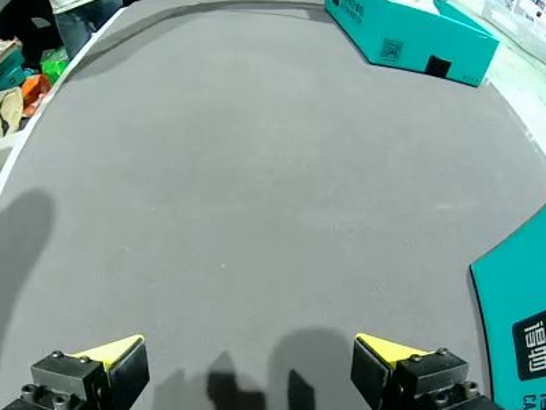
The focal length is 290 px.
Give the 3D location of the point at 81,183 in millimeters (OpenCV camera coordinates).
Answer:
(-235, -33, 300)

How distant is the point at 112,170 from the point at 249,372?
10.76 inches

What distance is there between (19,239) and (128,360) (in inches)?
12.12

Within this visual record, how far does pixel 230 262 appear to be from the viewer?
0.832 feet

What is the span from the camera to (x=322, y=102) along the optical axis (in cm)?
39.3

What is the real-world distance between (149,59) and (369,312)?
0.551m

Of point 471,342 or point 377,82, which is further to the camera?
point 377,82

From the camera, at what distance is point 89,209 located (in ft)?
0.917

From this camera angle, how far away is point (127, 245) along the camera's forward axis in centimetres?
25.7

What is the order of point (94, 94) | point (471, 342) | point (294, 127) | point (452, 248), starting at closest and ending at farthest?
point (471, 342) < point (452, 248) < point (294, 127) < point (94, 94)

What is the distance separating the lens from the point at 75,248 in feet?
0.825

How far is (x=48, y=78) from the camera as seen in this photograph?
148.1 centimetres

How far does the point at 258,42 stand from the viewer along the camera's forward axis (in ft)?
1.654

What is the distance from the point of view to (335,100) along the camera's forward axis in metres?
0.400

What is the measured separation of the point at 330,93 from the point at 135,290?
1.212ft

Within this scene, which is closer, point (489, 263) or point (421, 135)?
point (489, 263)

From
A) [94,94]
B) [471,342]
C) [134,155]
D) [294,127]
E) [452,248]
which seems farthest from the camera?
[94,94]

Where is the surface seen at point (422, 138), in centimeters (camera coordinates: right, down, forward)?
(21.5, -10.0, 36.9)

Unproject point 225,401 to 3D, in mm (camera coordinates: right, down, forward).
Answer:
(-35, 152, 185)

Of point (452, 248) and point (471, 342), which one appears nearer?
point (471, 342)

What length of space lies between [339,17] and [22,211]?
73.7 cm

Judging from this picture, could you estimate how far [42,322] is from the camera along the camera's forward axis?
20.3cm

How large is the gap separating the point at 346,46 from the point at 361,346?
582 millimetres
